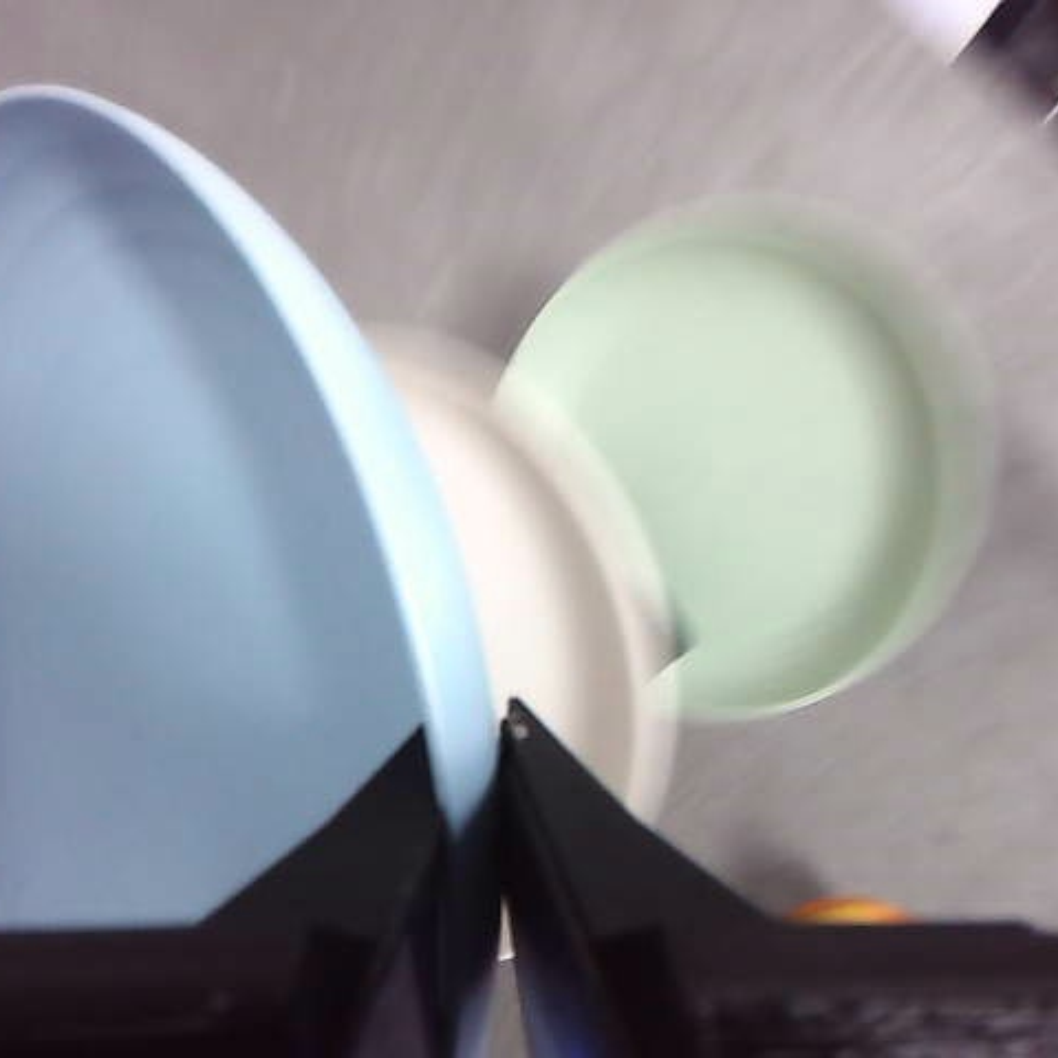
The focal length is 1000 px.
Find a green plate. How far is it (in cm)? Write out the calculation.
Position in the image: (776, 395)
Opposite edges: (652, 227), (896, 648)
Apparent span = √((896 - 652)² + (648 - 227)²) = 487 px
True span ≈ 18.5 cm
Distance = focal length · true span / apparent span = 1000 · 18.5 / 487 = 38.0 cm
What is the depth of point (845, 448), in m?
0.391
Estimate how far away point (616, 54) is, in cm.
70.3
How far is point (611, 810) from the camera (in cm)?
9.8
